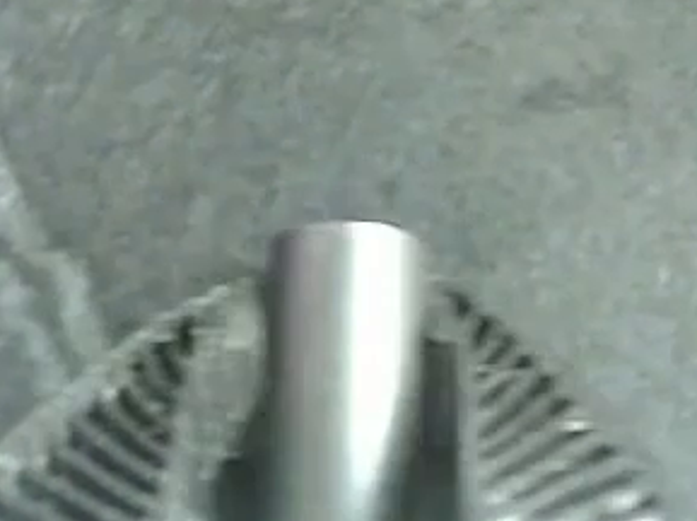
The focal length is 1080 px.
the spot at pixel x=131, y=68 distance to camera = 5.0 inches
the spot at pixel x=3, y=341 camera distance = 4.6 inches
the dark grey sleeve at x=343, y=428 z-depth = 4.2 inches
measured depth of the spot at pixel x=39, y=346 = 4.6 inches
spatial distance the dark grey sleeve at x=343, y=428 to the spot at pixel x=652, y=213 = 1.8 inches
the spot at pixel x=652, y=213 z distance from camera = 5.0 inches
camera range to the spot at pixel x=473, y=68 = 5.1 inches
